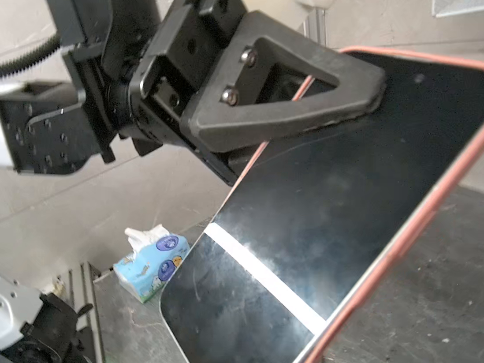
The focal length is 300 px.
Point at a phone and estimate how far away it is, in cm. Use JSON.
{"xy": [337, 194], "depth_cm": 11.4}
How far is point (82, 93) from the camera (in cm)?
20.1
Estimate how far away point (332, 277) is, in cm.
10.5
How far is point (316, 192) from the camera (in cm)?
12.0
